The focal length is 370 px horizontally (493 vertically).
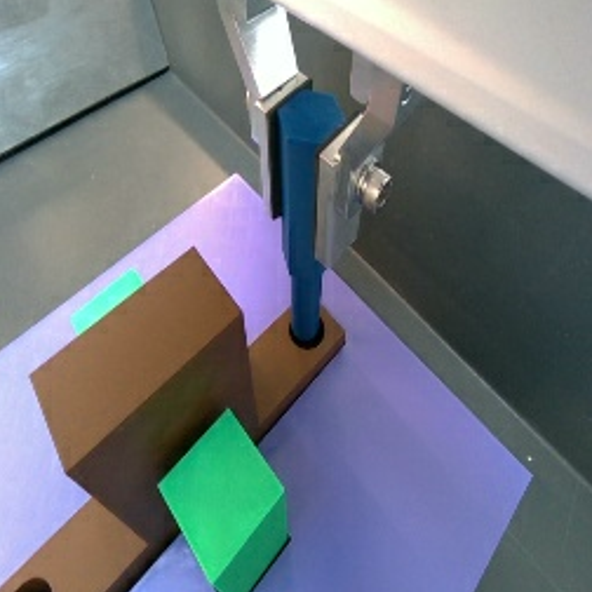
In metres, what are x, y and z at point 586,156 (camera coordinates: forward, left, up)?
(0.057, -0.045, 0.016)

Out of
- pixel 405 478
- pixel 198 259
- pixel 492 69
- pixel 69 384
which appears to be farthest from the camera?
pixel 405 478

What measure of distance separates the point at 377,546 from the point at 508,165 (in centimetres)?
17.4

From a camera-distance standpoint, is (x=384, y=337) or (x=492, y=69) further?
(x=384, y=337)

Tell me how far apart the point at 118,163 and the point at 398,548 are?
1.165 feet

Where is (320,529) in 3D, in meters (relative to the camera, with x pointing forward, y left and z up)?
(0.163, -0.011, -0.079)

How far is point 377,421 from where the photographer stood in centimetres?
18.7

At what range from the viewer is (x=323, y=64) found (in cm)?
27.8

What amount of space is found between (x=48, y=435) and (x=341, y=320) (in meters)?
0.162

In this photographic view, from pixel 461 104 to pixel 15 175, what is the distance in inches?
16.89

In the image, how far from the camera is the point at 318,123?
12.4 cm

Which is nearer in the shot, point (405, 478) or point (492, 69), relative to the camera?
point (492, 69)

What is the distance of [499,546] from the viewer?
8.28 inches

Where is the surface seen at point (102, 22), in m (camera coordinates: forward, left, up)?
(0.409, 0.220, 0.234)

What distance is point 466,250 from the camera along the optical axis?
24.4cm

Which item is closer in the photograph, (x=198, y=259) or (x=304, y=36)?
(x=198, y=259)

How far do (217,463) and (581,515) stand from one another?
22.5 cm

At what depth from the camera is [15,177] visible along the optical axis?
356 mm

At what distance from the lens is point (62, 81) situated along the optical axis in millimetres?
390

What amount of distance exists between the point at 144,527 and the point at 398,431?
120mm

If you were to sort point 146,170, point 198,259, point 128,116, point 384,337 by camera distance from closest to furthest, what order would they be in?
point 198,259
point 384,337
point 146,170
point 128,116

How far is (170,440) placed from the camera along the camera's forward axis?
4.88 inches

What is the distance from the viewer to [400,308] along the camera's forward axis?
285mm
